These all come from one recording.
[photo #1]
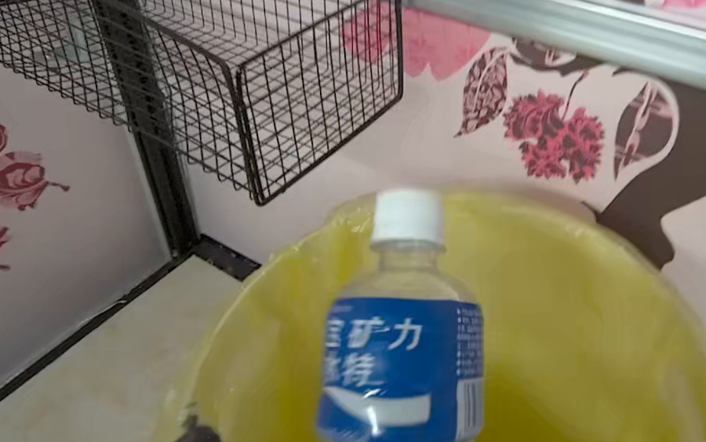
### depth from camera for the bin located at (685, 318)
27.2 cm

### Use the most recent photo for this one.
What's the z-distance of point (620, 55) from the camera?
28.5 cm

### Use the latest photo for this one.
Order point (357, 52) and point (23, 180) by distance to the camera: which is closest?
point (357, 52)

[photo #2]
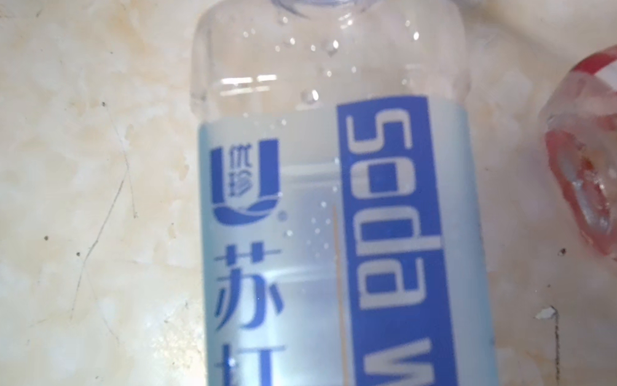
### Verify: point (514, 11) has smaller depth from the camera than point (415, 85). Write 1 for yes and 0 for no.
0

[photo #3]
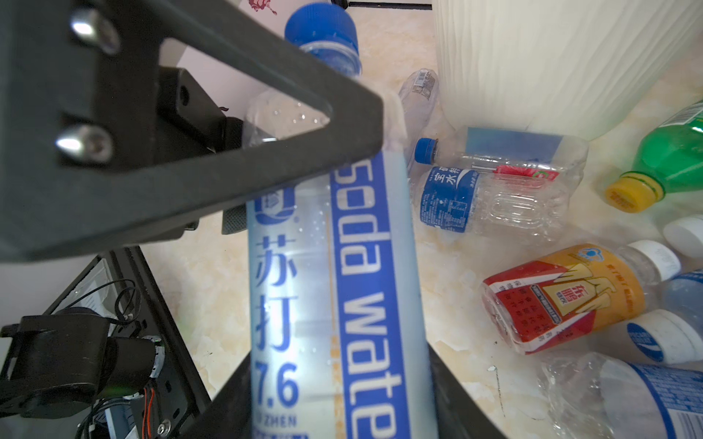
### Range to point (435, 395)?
6.7 cm

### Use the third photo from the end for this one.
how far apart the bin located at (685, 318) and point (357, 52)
33.6 cm

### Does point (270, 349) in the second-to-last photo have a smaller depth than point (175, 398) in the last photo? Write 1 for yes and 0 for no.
1

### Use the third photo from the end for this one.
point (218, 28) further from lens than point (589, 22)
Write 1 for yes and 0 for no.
1

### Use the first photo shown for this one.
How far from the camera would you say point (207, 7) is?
54.6 cm

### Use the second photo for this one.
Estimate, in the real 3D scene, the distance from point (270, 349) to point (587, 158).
10.2 cm

